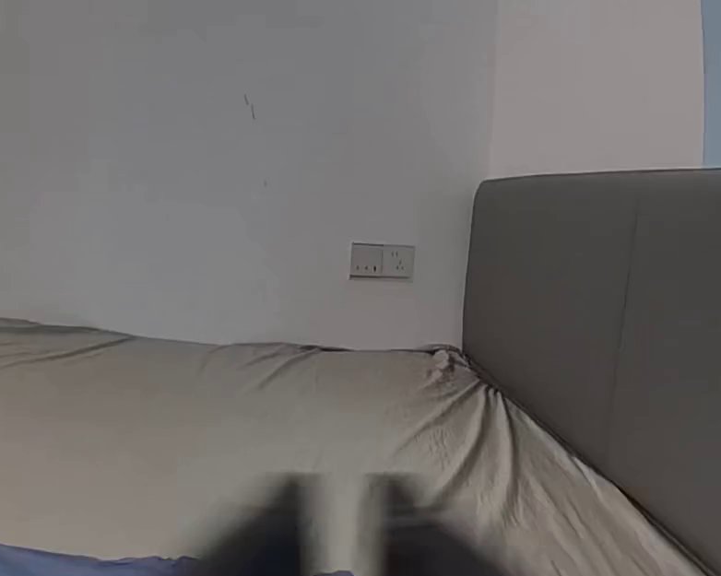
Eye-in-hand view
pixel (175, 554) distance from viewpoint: 55.0 centimetres
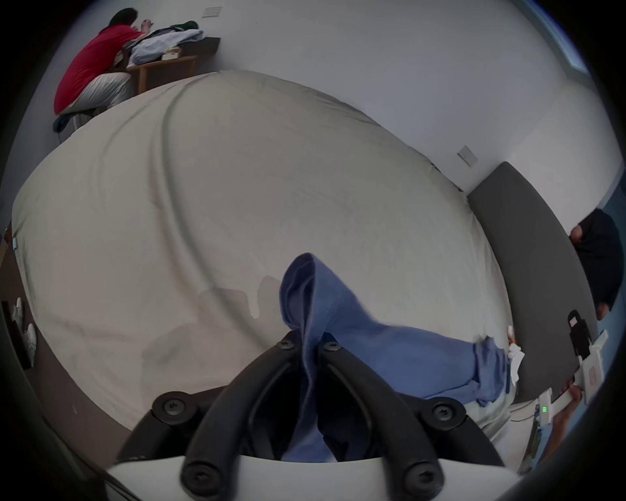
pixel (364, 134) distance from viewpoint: 71.4 centimetres
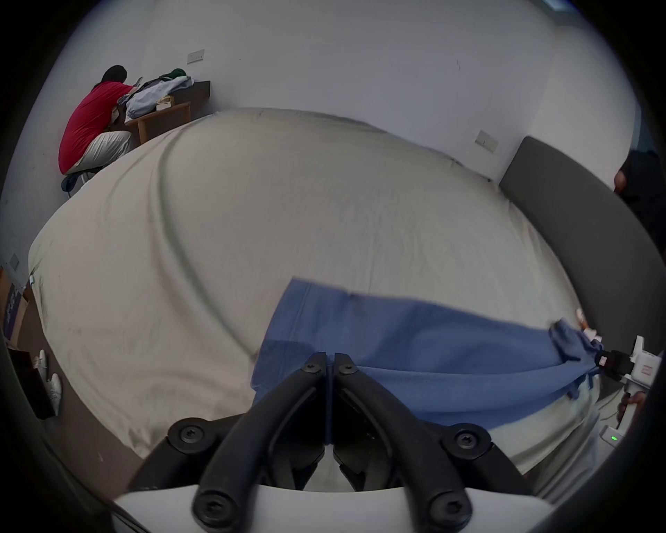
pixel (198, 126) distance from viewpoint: 57.8 centimetres
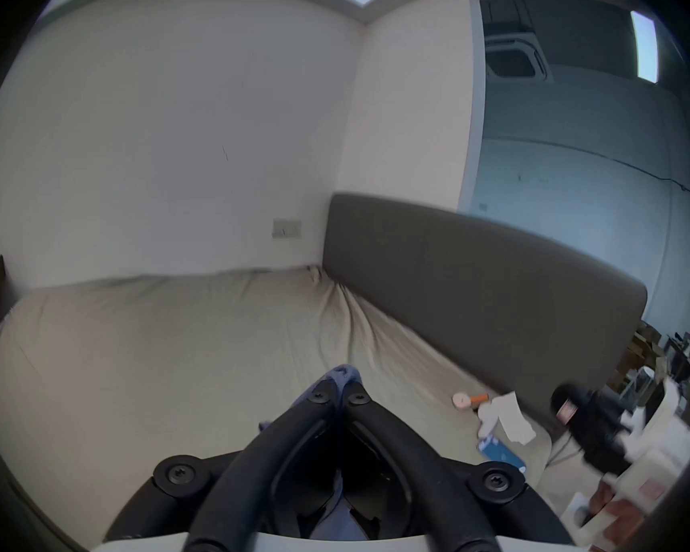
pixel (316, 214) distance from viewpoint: 137.3 centimetres
